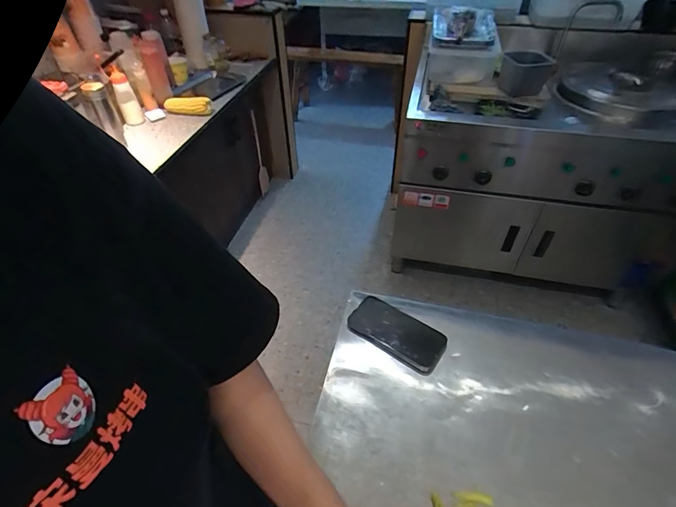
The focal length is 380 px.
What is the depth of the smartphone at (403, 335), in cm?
63.6
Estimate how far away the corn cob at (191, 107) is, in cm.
147.2
